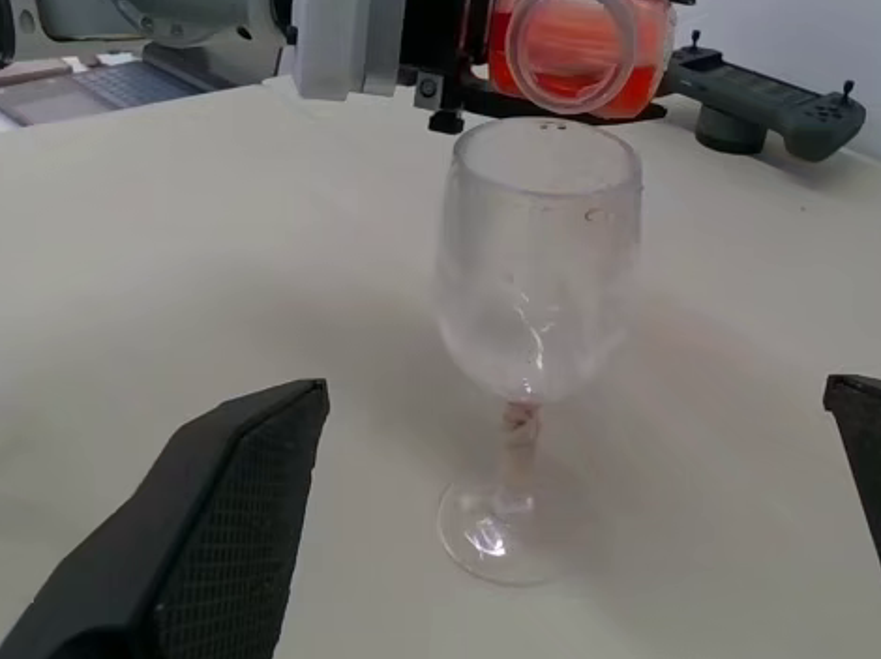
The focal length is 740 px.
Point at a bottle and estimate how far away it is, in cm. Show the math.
Pixel: (578, 38)
Endpoints: (491, 30), (668, 58)
Apparent span = sqrt((668 - 491)**2 + (58 - 30)**2) = 179 px
True span ~ 6.1 cm
Distance = focal length * true span / apparent span = 740 * 6.1 / 179 = 25.2 cm
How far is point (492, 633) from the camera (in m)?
0.28
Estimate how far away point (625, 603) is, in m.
0.29
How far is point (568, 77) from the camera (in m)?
0.24
